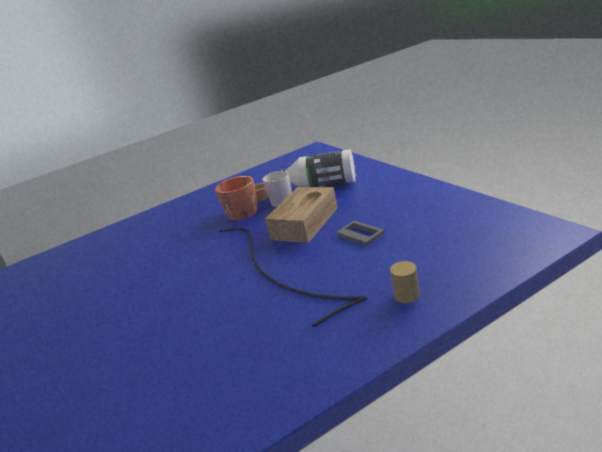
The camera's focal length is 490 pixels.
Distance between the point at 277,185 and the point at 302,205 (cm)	9.3
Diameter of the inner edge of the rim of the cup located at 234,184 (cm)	6.6
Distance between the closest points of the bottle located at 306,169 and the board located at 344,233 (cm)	15.3
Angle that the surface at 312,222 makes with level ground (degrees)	90
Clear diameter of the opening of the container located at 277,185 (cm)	4.7
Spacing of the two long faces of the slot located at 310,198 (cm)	2.9
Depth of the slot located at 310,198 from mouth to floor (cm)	1.0
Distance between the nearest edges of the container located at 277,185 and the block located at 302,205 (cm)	3.4
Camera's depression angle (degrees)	27
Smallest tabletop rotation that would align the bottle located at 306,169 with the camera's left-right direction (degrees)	7
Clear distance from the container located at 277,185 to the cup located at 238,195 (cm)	1.8
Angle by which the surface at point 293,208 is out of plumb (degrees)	90
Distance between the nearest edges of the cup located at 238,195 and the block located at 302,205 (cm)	8.2
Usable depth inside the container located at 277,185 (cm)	4.9
